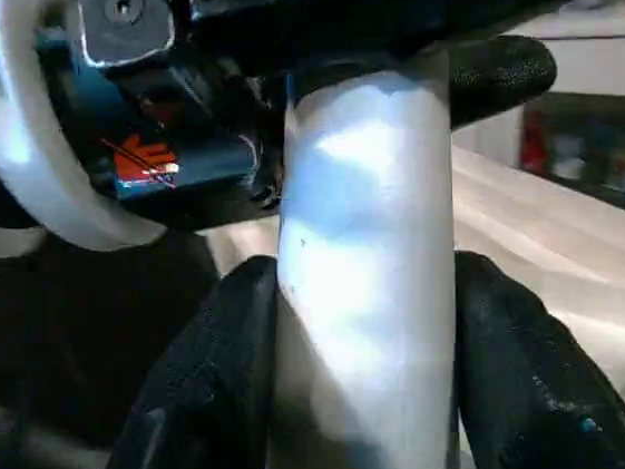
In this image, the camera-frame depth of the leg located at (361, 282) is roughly 0.081 meters.
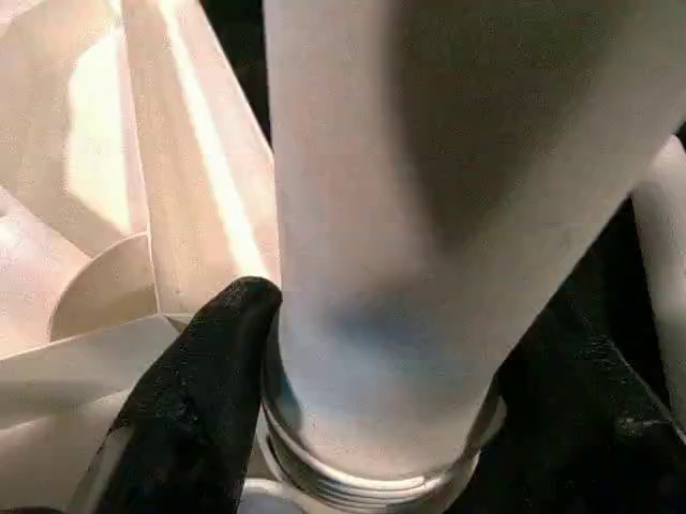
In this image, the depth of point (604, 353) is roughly 0.073 meters.
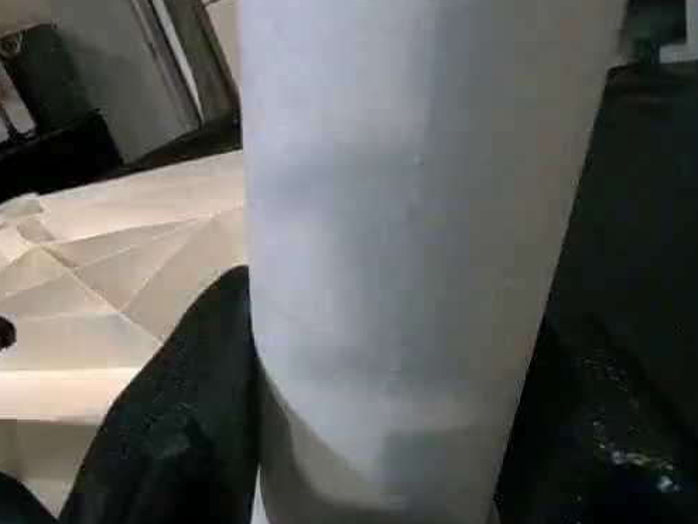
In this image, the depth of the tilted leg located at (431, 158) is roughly 0.049 meters.
